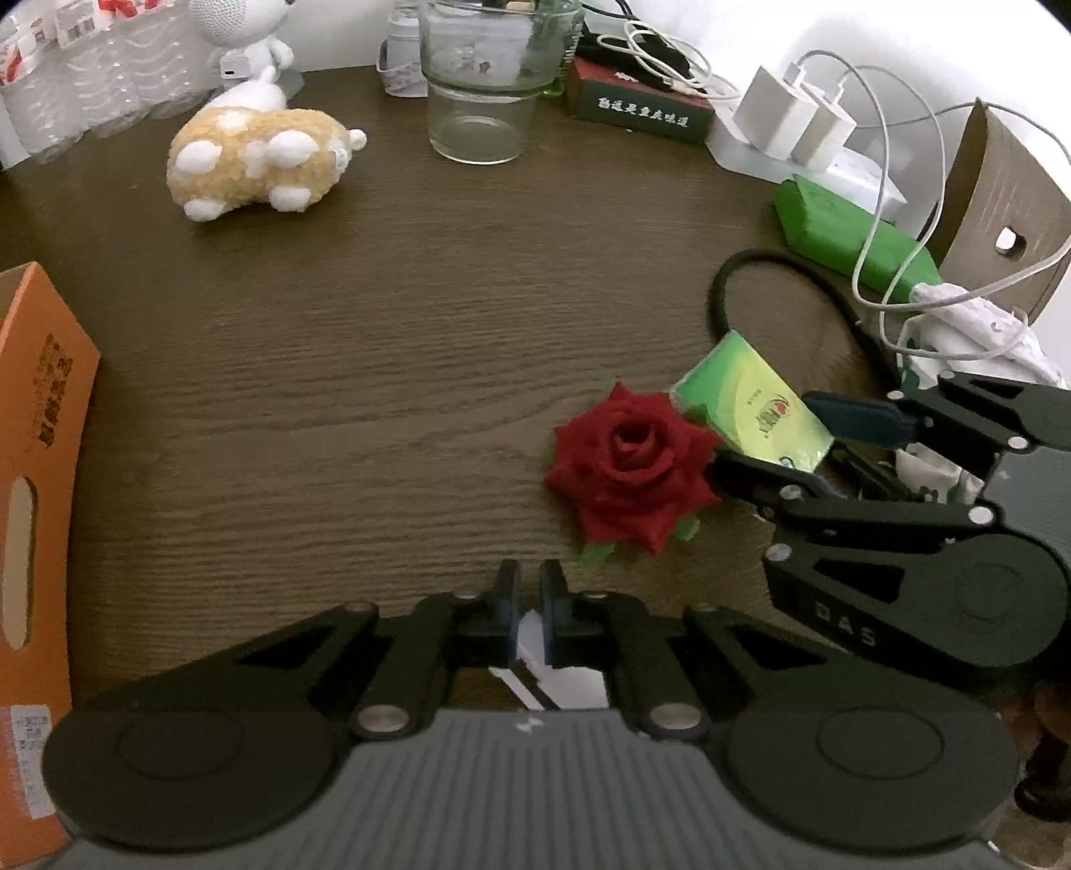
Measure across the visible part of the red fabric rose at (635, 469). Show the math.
Real span ≈ 5.7 cm
Edge pixels: (574, 515), (697, 424)
Span in the image = sqrt((697 - 574)^2 + (515 - 424)^2) = 153 px
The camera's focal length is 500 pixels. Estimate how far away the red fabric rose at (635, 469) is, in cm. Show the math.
Distance from the camera = focal length * real span / span in the image = 500 * 5.7 / 153 = 18.6 cm
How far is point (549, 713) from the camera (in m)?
0.061
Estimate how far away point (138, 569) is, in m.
0.150
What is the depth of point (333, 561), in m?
0.169
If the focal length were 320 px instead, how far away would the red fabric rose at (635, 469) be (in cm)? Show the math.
Distance from the camera = focal length * real span / span in the image = 320 * 5.7 / 153 = 11.9 cm
